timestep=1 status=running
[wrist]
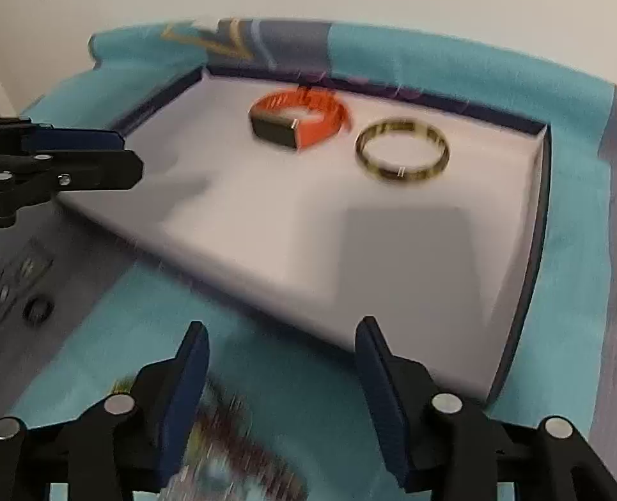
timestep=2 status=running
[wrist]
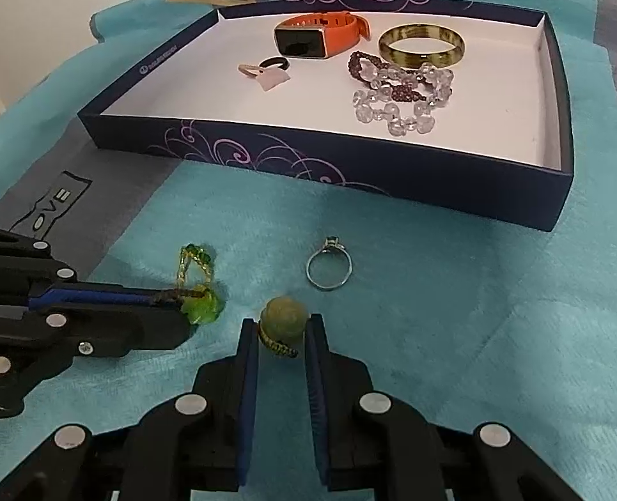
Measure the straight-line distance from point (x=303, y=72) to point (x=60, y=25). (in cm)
They're about 67.9 cm apart.
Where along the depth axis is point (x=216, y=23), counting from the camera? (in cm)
Its depth is about 32.7 cm.
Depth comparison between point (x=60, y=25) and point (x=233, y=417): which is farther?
Point (x=60, y=25) is further.
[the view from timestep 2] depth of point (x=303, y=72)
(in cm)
Close to 25.3 cm.
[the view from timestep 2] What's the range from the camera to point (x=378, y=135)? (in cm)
Roughly 19.4 cm from the viewpoint.
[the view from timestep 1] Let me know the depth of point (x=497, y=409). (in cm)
It's 14.1 cm away.
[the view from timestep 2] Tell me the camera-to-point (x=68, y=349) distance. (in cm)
Close to 10.8 cm.
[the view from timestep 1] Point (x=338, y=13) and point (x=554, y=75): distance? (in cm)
~20.2 cm
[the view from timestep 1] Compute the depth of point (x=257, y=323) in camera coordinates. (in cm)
It's 18.1 cm away.
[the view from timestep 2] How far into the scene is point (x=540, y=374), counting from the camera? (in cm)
10.9 cm from the camera.
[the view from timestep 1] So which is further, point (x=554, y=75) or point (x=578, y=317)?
I think point (x=554, y=75).
